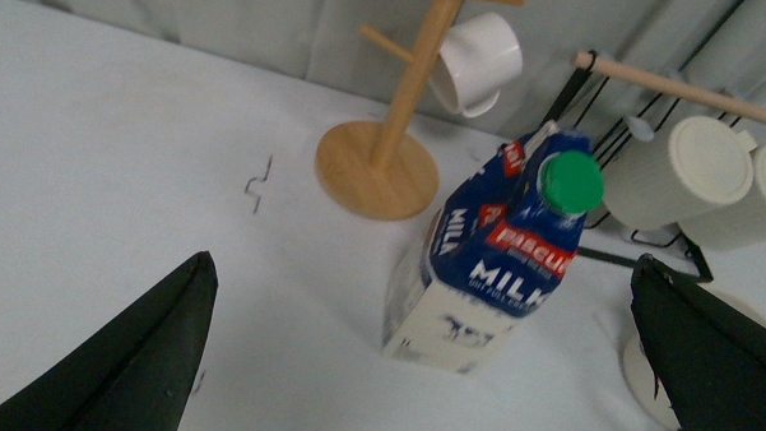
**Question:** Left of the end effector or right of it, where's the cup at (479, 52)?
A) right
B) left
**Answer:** A)

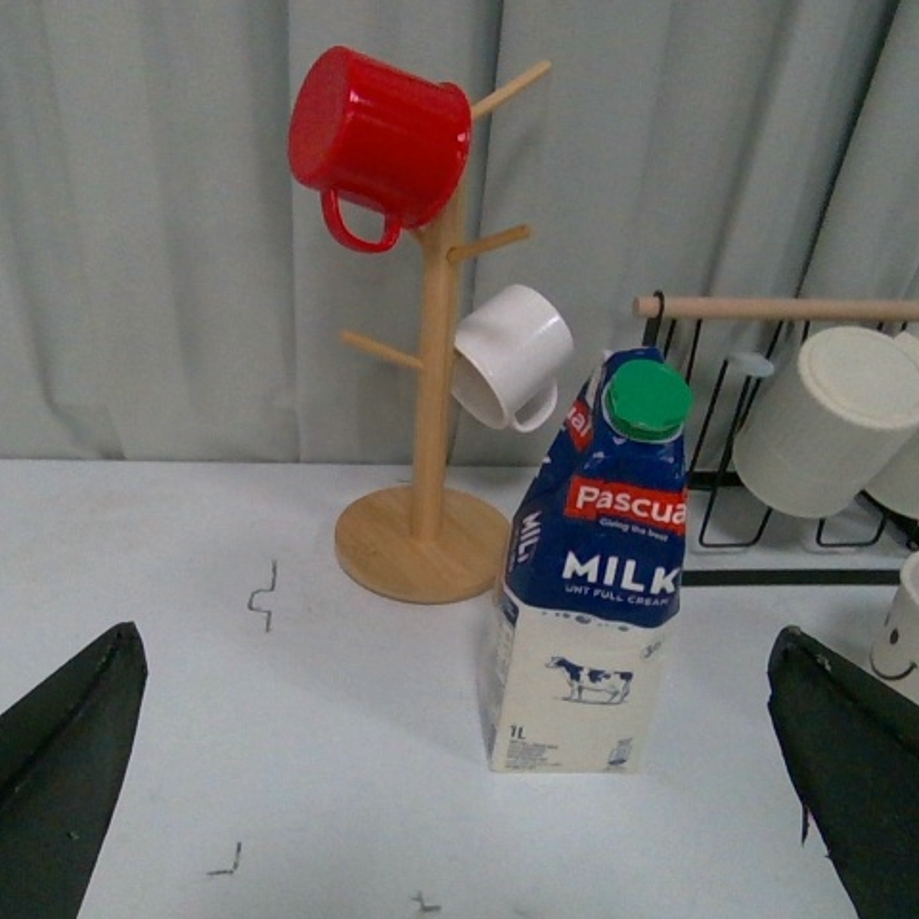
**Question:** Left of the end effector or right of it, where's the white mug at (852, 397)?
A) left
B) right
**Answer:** B)

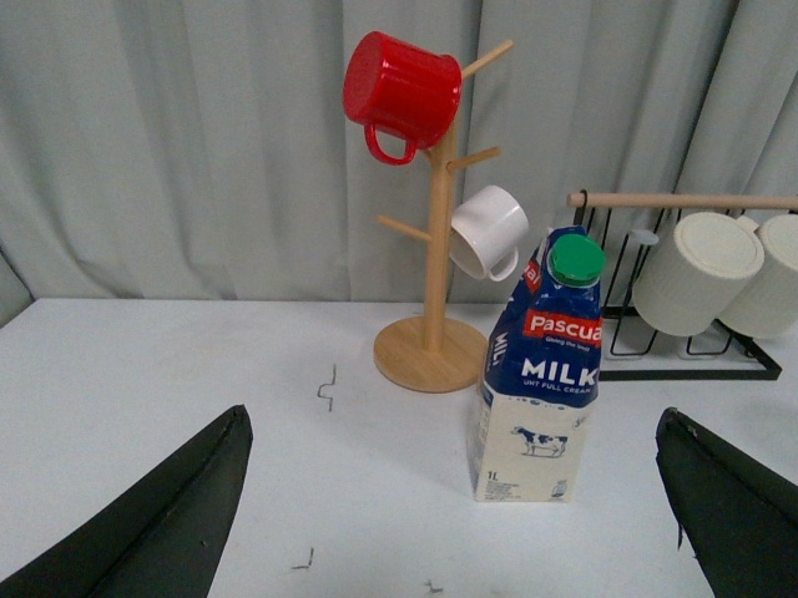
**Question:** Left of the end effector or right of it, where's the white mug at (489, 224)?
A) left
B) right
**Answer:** B)

